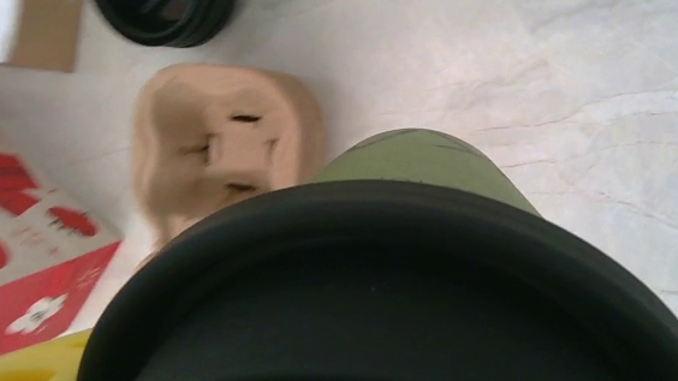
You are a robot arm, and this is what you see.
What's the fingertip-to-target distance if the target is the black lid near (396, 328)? Roughly 45 mm
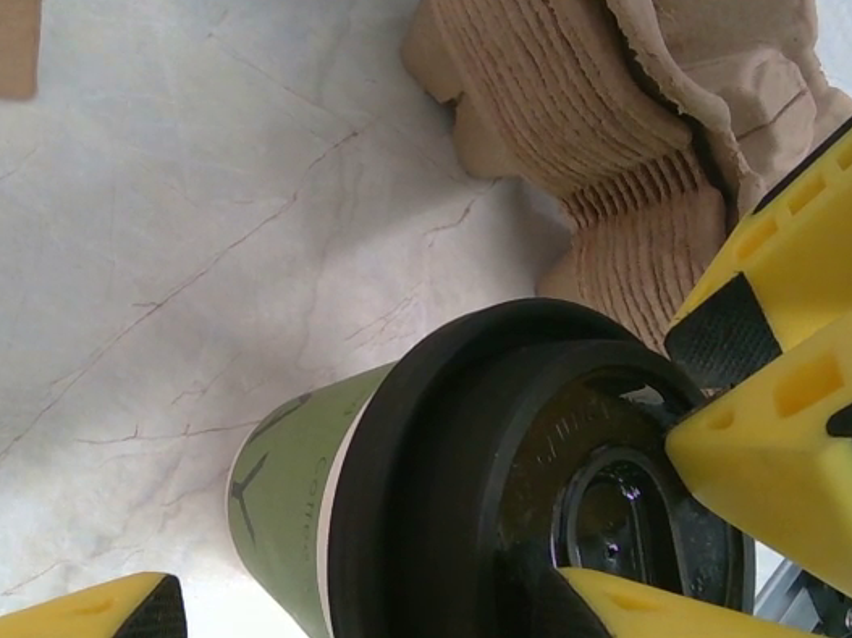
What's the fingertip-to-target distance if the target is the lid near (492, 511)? Roughly 25 mm
